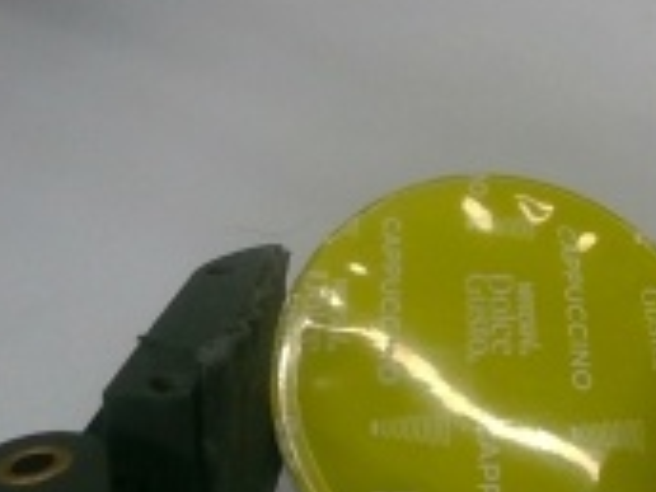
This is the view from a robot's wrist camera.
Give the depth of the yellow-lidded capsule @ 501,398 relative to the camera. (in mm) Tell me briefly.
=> Close to 80 mm.
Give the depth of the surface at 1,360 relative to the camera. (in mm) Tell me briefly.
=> Close to 141 mm.
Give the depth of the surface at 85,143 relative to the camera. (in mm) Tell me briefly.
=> Close to 162 mm.
